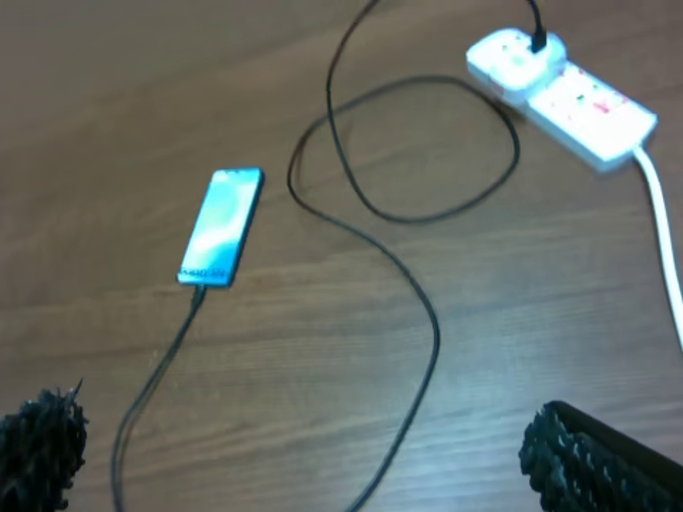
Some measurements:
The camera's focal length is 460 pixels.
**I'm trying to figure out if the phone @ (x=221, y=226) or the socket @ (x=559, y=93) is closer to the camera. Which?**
The socket.

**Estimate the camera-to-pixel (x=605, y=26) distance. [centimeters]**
Approximately 51 centimetres.

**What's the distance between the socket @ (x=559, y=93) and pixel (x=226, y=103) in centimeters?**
Approximately 43 centimetres.

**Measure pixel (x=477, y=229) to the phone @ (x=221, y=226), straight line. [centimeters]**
Approximately 29 centimetres.

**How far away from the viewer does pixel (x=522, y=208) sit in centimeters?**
Approximately 44 centimetres.

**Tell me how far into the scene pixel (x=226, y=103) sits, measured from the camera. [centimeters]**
Approximately 66 centimetres.

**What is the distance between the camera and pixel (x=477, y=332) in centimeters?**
Approximately 41 centimetres.

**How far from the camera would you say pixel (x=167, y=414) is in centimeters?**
Approximately 46 centimetres.

